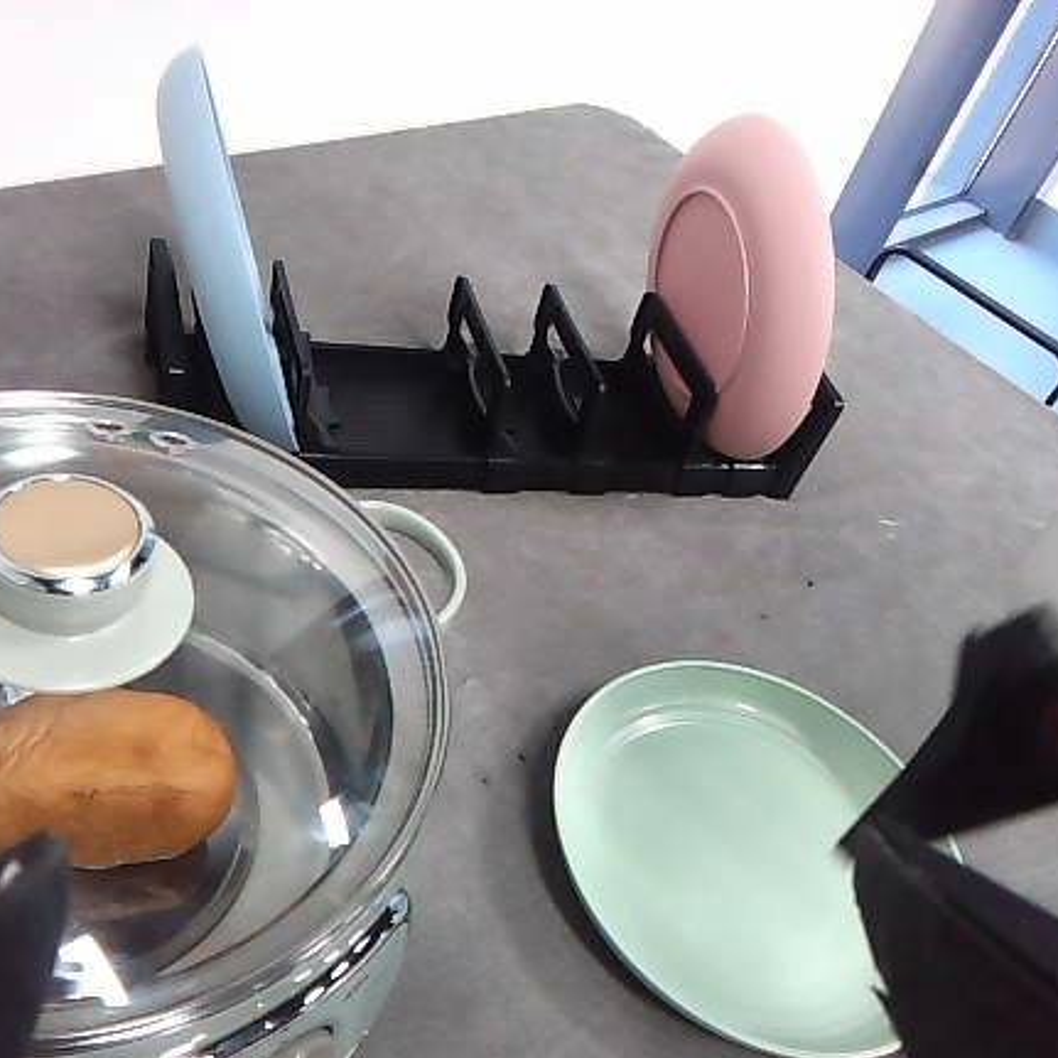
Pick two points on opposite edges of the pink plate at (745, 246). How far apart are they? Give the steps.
Physical size ≈ 19.4 cm
Edges: (742, 116), (742, 457)
Size in the image = 457 - 116 = 341 px
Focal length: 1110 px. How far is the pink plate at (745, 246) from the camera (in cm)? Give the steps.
Depth = focal length * physical size / size in the image = 1110 * 19.4 / 341 = 63.1 cm
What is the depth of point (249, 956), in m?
0.304
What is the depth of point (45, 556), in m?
0.297
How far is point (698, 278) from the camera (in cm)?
67.2
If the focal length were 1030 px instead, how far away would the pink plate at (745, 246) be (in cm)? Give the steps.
Depth = focal length * physical size / size in the image = 1030 * 19.4 / 341 = 58.6 cm
